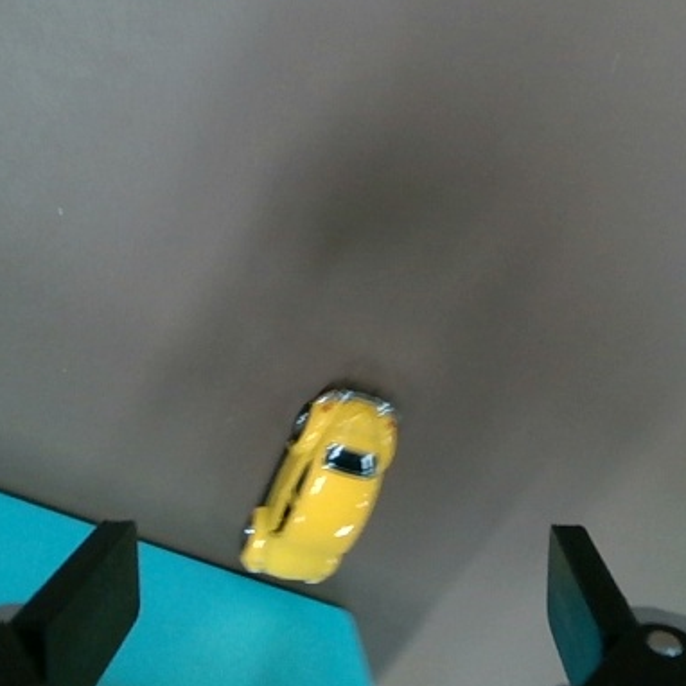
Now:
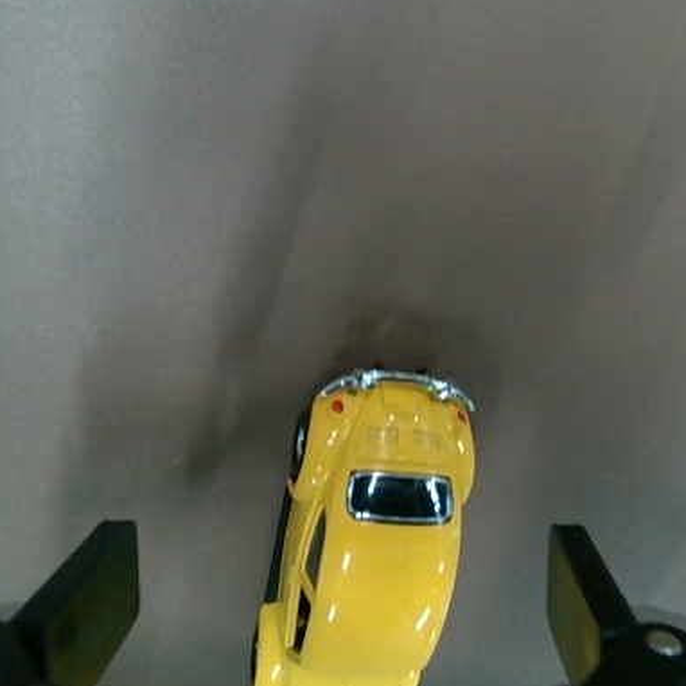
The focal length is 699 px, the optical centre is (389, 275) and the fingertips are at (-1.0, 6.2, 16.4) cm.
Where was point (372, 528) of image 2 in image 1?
[332, 475]
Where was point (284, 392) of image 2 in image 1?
[295, 393]
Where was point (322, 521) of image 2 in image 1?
[307, 467]
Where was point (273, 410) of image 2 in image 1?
[287, 401]
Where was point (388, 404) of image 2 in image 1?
[354, 412]
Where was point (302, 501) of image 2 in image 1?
[295, 455]
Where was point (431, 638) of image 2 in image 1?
[351, 541]
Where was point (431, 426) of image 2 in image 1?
[374, 427]
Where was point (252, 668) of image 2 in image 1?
[242, 542]
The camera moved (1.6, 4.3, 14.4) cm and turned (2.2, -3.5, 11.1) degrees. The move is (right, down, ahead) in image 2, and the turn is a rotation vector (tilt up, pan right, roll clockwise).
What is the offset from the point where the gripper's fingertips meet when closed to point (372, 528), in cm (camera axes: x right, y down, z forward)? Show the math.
In image 1: (332, 475)
Lens distortion: small
Without the rotation = (332, 475) rotated by (-2.2, 3.5, -11.1) degrees = (417, 507)
Shift in x = 417 - 372 = 45 px
Pixels from centre = 417 - 389 = 28 px
Depth = (focal length * move right - pixels from centre * move ahead) / shift = (699 * 1.6 - 28 * 14.4) / 45 = (1118.4 - 403.2) / 45 = 715.2 / 45 = 15.9 cm
Right of the camera = (x - centre x) * depth / focal length = (372 - 389) * 15.9 / 699 = -0.4 cm
Down from the camera = (y - centre y) * depth / focal length = (528 - 275) * 15.9 / 699 = 5.8 cm
Offset = (right, down, depth) - fingertips = (-0.4, 5.8, 15.9) - (-1.0, 6.2, 16.4) = (0.6, -0.4, -0.5) cm
Would closing now pinch that exact spot? yes
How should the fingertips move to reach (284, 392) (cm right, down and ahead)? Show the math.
In image 1: (295, 393)
Lens distortion: small
Without the rotation = (295, 393) rotated by (-2.2, 3.5, -11.1) degrees = (364, 432)
Shift in x = 364 - 284 = 80 px
Pixels from centre = 364 - 389 = -25 px
Depth = (focal length * move right - pixels from centre * move ahead) / shift = (699 * 1.6 - (-25) * 14.4) / 80 = (1118.4 - (-360)) / 80 = 1478.4 / 80 = 18.5 cm
Right of the camera = (x - centre x) * depth / focal length = (284 - 389) * 18.5 / 699 = -2.8 cm
Down from the camera = (y - centre y) * depth / focal length = (392 - 275) * 18.5 / 699 = 3.1 cm
Offset = (right, down, depth) - fingertips = (-2.8, 3.1, 18.5) - (-1.0, 6.2, 16.4) = (-1.8, -3.1, 2.1) cm
Would closing now pinch that exact spot? no
